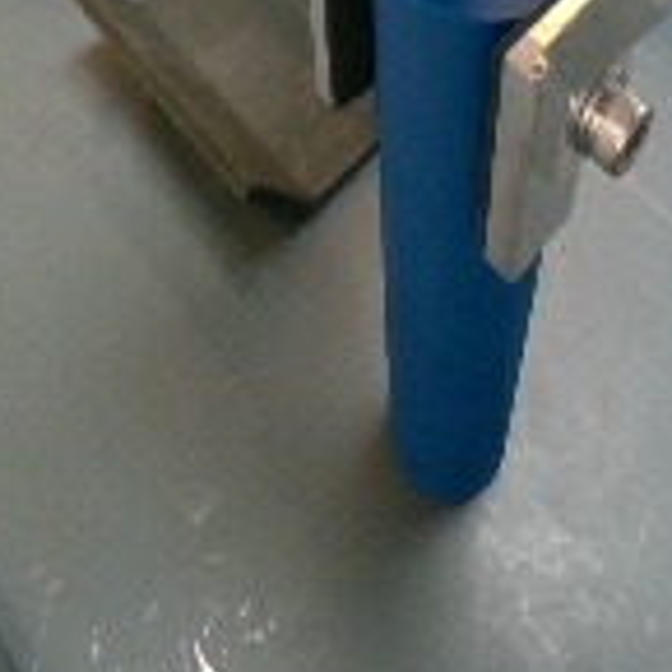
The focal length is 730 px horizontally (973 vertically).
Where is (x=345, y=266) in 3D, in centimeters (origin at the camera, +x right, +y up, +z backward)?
(0.4, 2.0, -27.6)

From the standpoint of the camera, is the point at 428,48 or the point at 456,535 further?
the point at 456,535

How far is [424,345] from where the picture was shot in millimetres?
181

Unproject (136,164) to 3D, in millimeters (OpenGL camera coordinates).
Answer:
(-80, 53, -299)

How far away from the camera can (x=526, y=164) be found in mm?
115

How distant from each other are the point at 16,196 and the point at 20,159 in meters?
0.015

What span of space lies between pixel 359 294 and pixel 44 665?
0.135 meters

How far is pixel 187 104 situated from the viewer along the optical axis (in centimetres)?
26.4

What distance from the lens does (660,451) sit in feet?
0.788

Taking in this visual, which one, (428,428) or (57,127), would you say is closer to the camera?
(428,428)

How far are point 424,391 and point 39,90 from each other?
21.4 cm

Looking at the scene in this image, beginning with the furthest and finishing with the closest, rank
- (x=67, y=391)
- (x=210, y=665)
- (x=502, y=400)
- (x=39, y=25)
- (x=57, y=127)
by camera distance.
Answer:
(x=39, y=25), (x=57, y=127), (x=67, y=391), (x=210, y=665), (x=502, y=400)

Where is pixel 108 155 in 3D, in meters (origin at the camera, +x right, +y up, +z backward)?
(-0.092, 0.056, -0.302)

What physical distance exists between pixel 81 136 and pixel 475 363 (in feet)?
0.654

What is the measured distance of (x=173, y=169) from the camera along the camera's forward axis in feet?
0.978

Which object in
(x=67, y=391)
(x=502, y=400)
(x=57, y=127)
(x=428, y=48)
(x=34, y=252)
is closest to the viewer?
(x=428, y=48)

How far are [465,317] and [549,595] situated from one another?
0.305 ft

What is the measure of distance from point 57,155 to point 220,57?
2.86 inches

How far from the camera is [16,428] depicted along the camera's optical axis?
0.258 metres

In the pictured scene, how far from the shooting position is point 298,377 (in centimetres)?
25.9

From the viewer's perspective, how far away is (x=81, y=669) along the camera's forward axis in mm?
227

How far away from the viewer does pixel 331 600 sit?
9.03 inches
